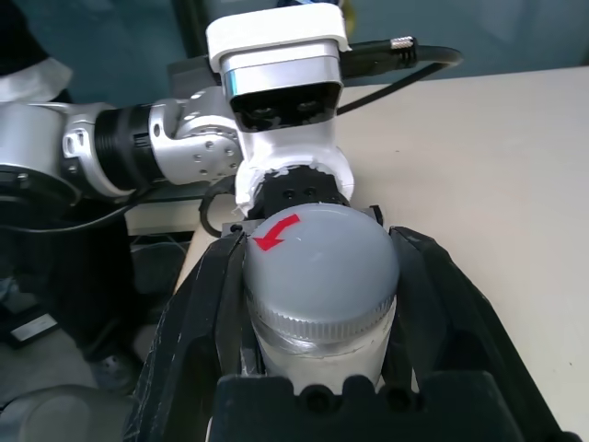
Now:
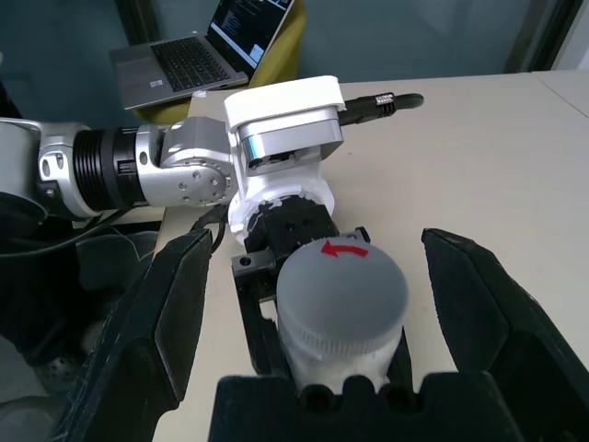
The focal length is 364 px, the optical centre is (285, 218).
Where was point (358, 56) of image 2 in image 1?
hidden
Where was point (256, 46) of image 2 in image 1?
hidden
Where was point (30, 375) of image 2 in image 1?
[87, 371]
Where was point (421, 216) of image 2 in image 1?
[473, 214]
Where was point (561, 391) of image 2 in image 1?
on the gripper
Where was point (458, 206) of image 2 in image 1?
[519, 203]
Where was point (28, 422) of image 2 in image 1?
[66, 407]
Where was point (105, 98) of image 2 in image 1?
hidden
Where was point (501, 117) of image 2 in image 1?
[574, 109]
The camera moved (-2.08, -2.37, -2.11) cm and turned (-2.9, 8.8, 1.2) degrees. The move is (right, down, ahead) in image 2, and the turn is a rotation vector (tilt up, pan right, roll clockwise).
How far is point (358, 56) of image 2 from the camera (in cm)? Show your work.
Same point in image 1: hidden, so can't triangulate
Depth ≈ 102.1 cm
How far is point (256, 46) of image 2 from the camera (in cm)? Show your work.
Same point in image 1: hidden, so can't triangulate
Depth ≈ 64.6 cm
